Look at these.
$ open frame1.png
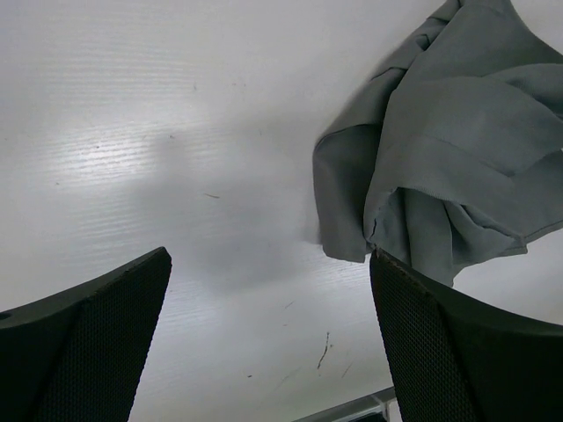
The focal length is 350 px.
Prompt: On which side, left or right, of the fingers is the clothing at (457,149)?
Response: I'm going with right.

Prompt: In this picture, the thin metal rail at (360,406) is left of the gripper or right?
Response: Right, I think.

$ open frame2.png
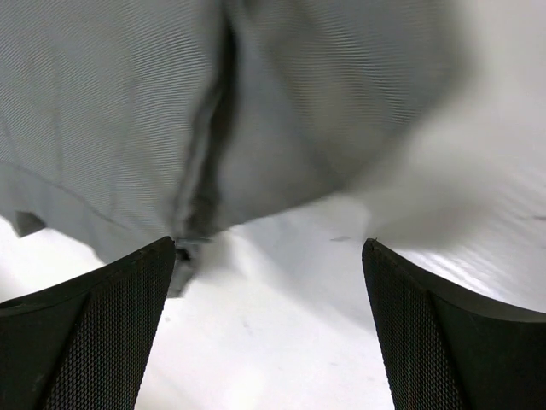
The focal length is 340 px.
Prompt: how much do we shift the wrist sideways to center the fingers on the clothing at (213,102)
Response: Roughly 2.2cm to the left for the clothing at (213,102).

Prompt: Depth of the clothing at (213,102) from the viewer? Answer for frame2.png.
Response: Somewhere near 13.6cm.

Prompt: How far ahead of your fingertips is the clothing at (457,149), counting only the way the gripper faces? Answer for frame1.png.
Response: 13.1cm in the pointing direction.

